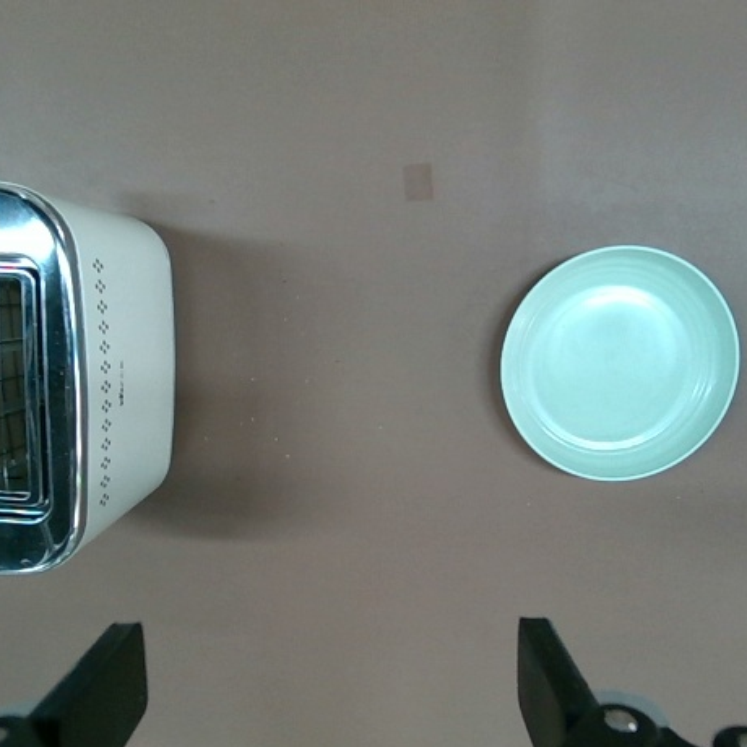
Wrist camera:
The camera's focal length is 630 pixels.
Identify whether the toaster near x=5, y=374 is left or right of the gripper in the image.
left
Along the approach direction, how far is the toaster near x=5, y=374 past the fingertips, in inches? Digits only.
10.2
up or down, tool frame, gripper line to the toaster near x=5, y=374, how far
[inches] Digits only. Positive means up.
2.2
